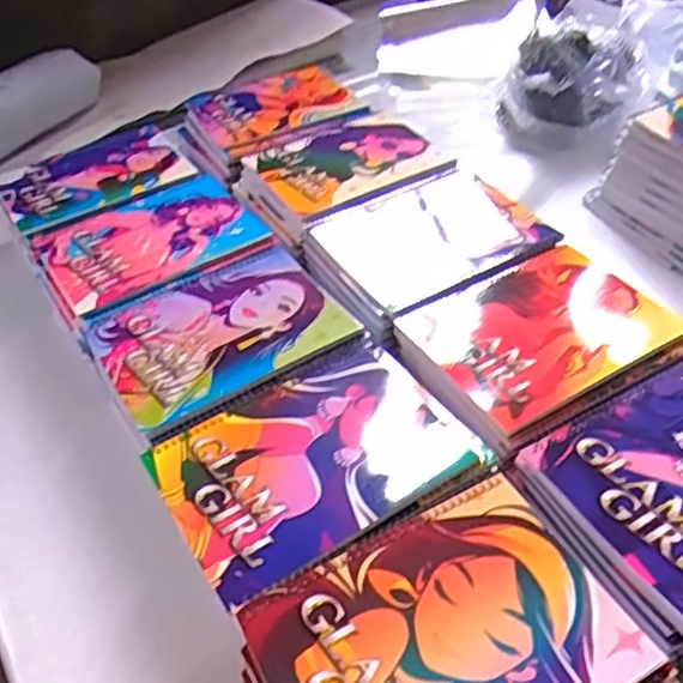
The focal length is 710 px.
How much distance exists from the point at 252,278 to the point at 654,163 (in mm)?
430

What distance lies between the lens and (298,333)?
59.6cm

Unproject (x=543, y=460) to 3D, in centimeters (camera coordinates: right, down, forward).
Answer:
(13.9, 8.2, 48.9)

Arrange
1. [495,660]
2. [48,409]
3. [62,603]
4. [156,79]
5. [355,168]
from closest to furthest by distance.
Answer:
[495,660] < [62,603] < [48,409] < [355,168] < [156,79]

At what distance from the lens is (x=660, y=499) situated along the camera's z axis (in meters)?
0.465

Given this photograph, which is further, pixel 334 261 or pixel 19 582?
pixel 334 261

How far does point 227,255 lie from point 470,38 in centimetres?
65.8

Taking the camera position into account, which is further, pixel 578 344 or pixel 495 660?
pixel 578 344

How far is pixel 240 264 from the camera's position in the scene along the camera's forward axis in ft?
2.181

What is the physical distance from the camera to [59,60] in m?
0.998

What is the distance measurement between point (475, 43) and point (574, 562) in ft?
2.961

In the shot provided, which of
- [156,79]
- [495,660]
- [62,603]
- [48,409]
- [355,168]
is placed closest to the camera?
[495,660]

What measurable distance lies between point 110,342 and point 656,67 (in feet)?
2.752

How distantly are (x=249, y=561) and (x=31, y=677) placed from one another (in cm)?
17.8

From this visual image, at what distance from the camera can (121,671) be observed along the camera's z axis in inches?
18.65

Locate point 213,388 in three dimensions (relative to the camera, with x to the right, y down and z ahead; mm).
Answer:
(-99, 37, 553)

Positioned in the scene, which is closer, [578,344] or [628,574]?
[628,574]

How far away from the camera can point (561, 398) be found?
1.745 feet

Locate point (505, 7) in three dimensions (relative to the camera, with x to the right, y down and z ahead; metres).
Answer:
(0.255, -0.521, 1.110)

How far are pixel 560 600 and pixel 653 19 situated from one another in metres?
0.911

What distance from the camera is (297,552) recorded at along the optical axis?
450mm

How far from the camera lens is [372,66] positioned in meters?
1.137

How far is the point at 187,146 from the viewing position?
0.873 m
